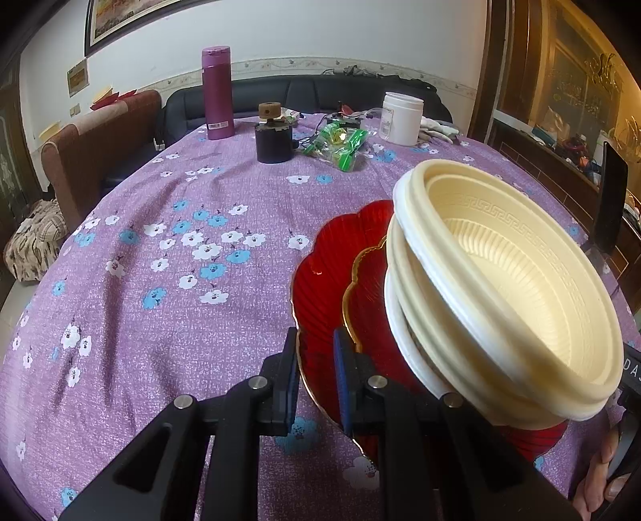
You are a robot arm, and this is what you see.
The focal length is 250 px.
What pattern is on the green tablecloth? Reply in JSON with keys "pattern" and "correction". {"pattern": "small white and blue flowers", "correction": "the tablecloth is purple, not green"}
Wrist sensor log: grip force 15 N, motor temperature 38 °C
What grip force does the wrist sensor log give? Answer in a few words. 15 N
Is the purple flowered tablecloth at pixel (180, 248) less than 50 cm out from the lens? Yes.
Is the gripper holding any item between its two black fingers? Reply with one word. Nothing
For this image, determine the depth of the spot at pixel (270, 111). Estimated at 30.4 cm.
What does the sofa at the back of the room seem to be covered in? Leather or faux leather
